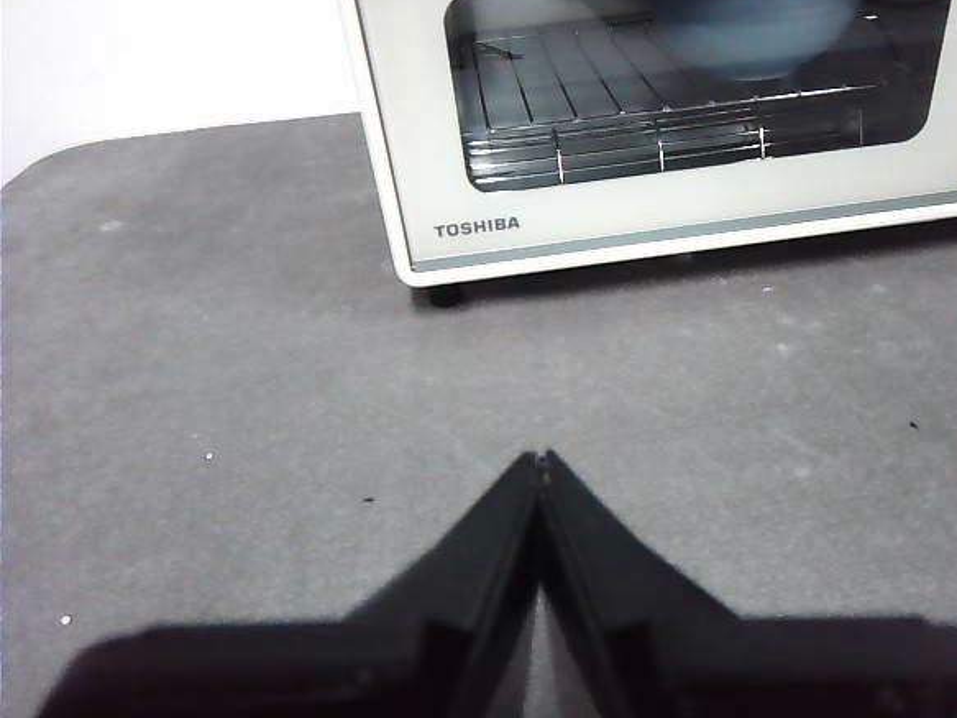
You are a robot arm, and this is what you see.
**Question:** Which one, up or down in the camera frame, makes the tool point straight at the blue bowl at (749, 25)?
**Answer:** Up.

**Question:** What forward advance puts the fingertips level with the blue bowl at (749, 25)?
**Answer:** 247 mm.

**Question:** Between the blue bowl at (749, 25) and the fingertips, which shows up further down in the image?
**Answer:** The fingertips.

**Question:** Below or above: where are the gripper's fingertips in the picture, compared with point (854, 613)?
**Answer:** Above.

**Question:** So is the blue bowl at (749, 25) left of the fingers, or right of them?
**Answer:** Right.

